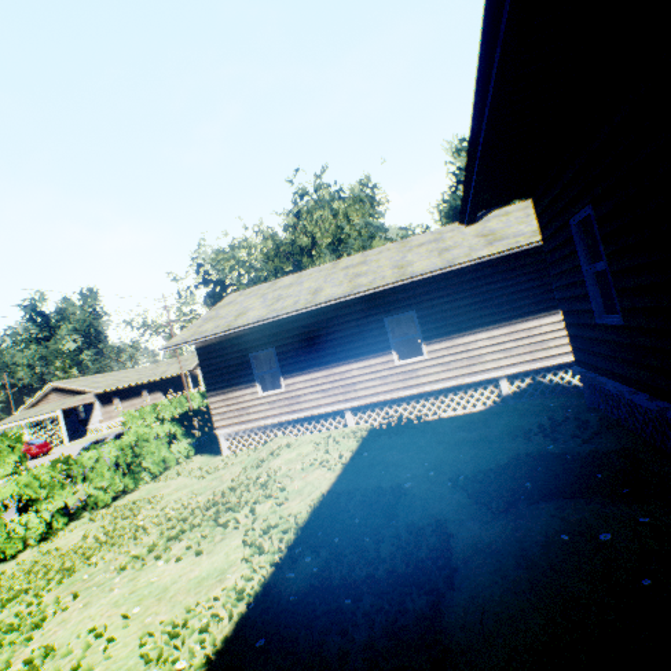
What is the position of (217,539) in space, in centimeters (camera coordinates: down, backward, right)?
(299, -630, -172)

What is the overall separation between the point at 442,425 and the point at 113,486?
403 inches

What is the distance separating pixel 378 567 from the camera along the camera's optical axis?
14.9ft

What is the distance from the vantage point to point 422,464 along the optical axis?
24.8 feet

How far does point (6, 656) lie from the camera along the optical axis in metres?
4.53

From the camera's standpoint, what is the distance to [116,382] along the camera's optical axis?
49.1m

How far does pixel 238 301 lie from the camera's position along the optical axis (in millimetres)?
18741

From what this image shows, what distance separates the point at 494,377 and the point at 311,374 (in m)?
5.88

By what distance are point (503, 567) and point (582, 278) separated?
471 cm

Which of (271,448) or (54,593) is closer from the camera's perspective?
(54,593)

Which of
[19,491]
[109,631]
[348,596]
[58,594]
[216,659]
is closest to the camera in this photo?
[216,659]

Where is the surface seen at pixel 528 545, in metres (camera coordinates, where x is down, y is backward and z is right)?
(2.03, -4.34, 1.85)

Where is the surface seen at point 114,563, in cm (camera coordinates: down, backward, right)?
(396, -740, -384)

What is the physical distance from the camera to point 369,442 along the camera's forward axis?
32.8ft

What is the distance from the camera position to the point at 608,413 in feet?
25.4

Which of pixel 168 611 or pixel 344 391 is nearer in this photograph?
pixel 168 611

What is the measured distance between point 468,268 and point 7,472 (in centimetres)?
2940

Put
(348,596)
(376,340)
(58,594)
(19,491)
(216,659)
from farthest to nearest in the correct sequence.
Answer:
(376,340)
(19,491)
(58,594)
(348,596)
(216,659)

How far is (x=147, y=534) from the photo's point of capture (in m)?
8.47

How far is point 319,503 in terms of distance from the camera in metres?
6.70

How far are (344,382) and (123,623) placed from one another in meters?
10.7

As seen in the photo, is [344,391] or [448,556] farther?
[344,391]

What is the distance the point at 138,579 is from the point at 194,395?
42809 mm
